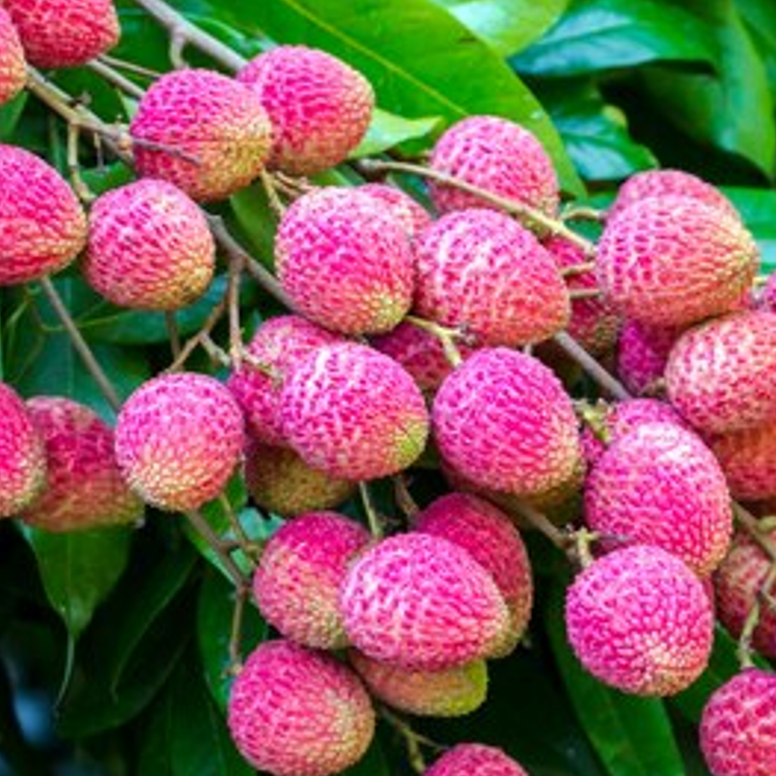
(1) Determine whether the lychee fruit at pixel (423, 603) is wider than 0.05 m. Answer yes or no.
Solution: no
